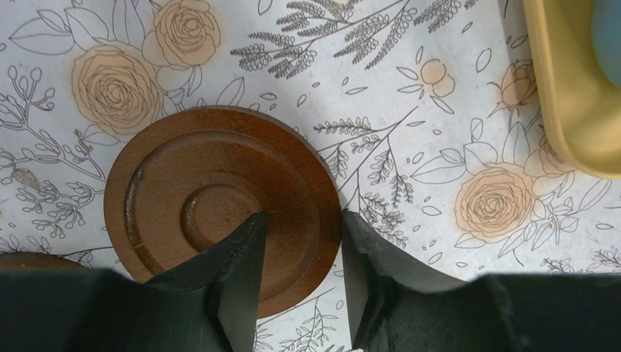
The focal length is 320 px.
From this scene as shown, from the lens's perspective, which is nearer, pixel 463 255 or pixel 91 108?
pixel 91 108

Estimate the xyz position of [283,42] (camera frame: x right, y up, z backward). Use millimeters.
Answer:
(-12, 56, -129)

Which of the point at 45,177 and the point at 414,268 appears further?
the point at 45,177

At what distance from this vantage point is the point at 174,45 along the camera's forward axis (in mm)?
130

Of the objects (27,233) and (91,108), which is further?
(27,233)

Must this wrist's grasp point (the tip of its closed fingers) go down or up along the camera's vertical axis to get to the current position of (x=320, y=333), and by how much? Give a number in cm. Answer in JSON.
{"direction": "down", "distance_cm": 7.0}

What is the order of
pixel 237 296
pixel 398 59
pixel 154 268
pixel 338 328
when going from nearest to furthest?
pixel 237 296 < pixel 398 59 < pixel 154 268 < pixel 338 328

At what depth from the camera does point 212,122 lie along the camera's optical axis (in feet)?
0.432

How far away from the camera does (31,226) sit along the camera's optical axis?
0.157 meters

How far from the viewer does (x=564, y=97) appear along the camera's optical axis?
0.437ft

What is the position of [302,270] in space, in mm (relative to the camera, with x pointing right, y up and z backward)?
(-5, -45, -154)

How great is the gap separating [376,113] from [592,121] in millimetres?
95

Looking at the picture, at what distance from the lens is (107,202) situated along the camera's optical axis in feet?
0.467

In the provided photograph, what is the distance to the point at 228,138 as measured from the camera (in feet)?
0.439

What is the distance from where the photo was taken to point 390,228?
6.22 inches

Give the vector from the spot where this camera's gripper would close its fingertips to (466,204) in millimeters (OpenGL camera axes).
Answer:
(78, 6, -5)

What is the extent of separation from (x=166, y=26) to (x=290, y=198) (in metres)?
0.088

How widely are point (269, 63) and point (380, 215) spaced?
0.287 ft

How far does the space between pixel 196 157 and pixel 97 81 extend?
5.4 cm

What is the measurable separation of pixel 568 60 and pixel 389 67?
0.241 feet

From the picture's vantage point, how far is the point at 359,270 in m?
0.092

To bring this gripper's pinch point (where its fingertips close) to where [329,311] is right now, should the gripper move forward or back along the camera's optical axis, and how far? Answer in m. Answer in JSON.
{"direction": "forward", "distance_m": 0.026}

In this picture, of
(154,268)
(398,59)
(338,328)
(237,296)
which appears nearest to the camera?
(237,296)

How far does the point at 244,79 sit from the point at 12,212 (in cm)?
13.5

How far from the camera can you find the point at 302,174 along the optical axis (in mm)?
140

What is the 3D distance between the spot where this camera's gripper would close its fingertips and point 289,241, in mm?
14

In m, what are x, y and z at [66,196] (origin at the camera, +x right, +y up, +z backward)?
(-0.120, -0.009, -0.152)
